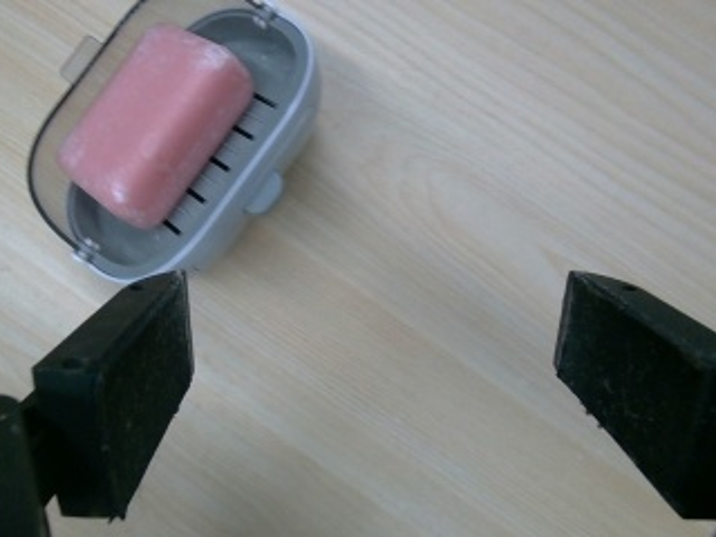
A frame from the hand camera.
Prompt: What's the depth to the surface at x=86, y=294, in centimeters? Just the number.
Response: 23.6

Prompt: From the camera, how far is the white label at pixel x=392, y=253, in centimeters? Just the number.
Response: Not found

